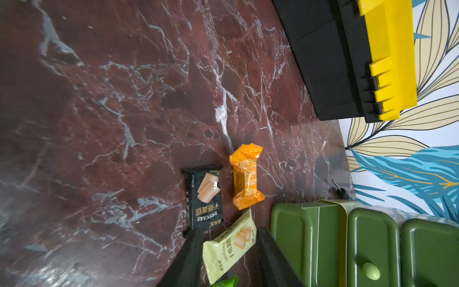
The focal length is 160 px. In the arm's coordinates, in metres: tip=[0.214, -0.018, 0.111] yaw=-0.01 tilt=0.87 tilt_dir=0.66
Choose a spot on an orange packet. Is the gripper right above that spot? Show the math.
Orange packet: at (245, 176)
Spot straight below the gripper: (162, 195)
Offset right in the picture ≈ 0.104 m
Offset up in the picture ≈ 0.010 m
Picture right, in the arm's axes = (cos(yaw), sin(yaw)) = (cos(-0.01), sin(-0.01)) = (1.000, -0.010)
Picture up, in the arm's axes = (-sin(yaw), cos(yaw)) = (0.010, 1.000)
Move = offset right × picture right + offset up × picture up = 0.104 × (1.000, -0.010) + 0.010 × (0.010, 1.000) = (0.104, 0.009) m
Target = tip + move = (0.214, -0.018) + (0.104, 0.009) = (0.318, -0.009) m
Distance to move = √(0.104² + 0.009²) = 0.104 m
Lined up (within 0.02 m)? 0.104 ≥ 0.02, so no
